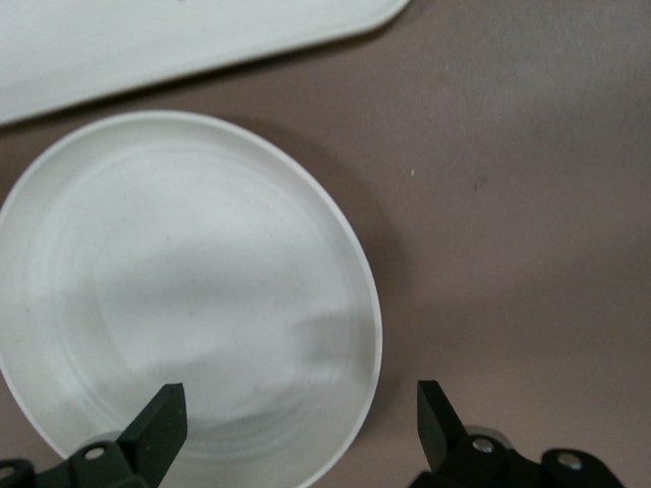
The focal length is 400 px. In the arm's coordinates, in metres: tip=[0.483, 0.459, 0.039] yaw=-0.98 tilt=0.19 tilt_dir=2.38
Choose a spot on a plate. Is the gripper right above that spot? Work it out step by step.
Plate: pixel (173, 251)
Going straight down, the gripper lands at: (318, 354)
Offset right in the image ~ -0.074 m
Offset up in the image ~ 0.051 m
Image right, in the arm's axes = (cos(yaw), sin(yaw)) = (cos(-0.98), sin(-0.98)) = (0.557, -0.830)
Image up, in the arm's axes = (-sin(yaw), cos(yaw)) = (0.830, 0.557)
Move = offset right * image right + offset up * image up = -0.074 * (0.557, -0.830) + 0.051 * (0.830, 0.557) = (0.001, 0.090) m
Goal = tip + move = (0.483, 0.459) + (0.001, 0.090) = (0.484, 0.549) m
Distance to move = sqrt(0.001**2 + 0.090**2) = 0.090 m
Lined up (within 0.02 m)? 0.090 >= 0.02, so no
